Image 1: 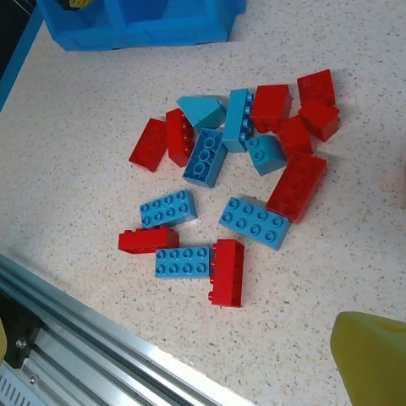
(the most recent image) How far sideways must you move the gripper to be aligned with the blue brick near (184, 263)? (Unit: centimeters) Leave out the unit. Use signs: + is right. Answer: +2.1
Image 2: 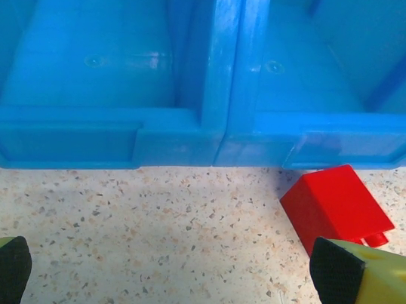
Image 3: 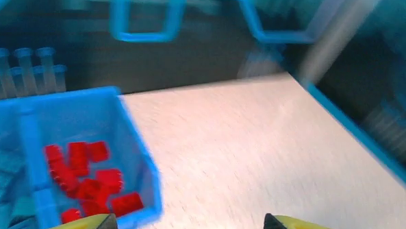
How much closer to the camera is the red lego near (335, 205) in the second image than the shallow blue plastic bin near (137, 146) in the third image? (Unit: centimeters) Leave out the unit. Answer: 26.9
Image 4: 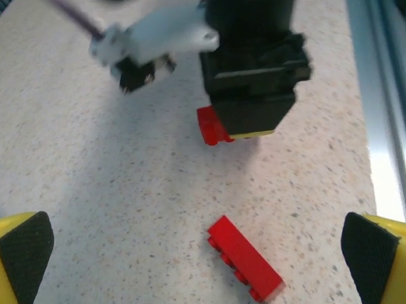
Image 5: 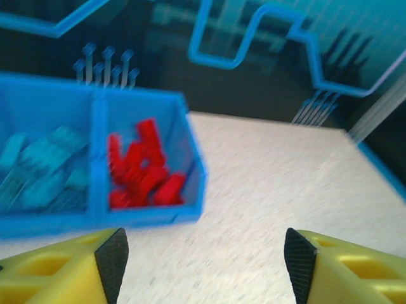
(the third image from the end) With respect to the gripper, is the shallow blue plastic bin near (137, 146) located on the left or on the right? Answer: left
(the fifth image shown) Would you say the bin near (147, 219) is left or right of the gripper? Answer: left
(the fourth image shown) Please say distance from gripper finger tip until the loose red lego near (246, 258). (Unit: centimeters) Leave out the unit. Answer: 15.0
